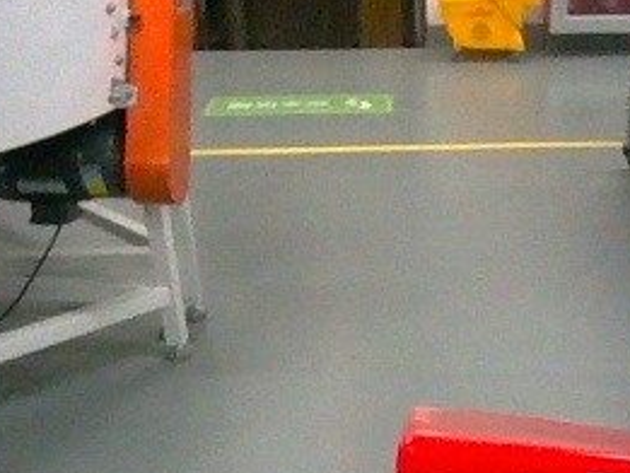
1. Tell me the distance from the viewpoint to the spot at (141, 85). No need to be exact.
196 centimetres.
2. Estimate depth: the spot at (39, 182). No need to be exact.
200 centimetres.
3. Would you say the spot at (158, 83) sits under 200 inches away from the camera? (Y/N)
Y.
